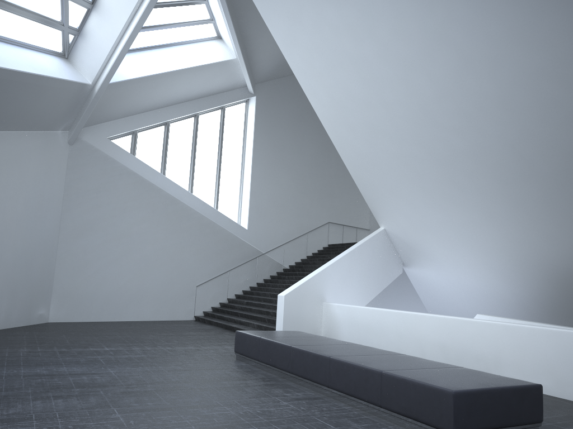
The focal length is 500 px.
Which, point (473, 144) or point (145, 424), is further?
point (473, 144)

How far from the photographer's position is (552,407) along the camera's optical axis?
724cm

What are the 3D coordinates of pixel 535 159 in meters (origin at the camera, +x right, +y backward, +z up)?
(4.75, -9.45, 1.05)

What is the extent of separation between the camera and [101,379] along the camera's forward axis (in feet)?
24.6

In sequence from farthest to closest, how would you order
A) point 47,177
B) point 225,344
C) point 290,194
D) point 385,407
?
point 290,194, point 47,177, point 225,344, point 385,407

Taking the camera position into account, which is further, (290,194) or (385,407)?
(290,194)

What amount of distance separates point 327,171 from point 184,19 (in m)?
10.7

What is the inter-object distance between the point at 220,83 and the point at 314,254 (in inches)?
354

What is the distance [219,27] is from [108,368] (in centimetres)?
1308

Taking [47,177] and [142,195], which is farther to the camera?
[142,195]

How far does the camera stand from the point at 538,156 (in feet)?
30.6

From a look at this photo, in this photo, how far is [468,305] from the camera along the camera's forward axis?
56.8 ft

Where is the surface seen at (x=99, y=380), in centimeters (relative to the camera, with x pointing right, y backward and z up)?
(-279, -742, -248)

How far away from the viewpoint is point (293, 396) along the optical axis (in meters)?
7.05

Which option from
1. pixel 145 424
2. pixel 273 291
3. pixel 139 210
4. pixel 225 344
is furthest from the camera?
pixel 273 291

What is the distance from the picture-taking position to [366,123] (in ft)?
43.1

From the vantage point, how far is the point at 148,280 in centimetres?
1748

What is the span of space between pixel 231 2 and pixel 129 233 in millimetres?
8295

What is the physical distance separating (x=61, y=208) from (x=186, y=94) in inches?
243

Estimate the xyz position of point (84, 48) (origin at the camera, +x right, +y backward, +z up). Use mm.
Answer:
(-5657, -13917, 4653)

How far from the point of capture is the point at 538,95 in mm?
8261

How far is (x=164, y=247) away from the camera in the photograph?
18.0 m

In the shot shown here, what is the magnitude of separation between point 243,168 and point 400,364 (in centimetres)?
1563
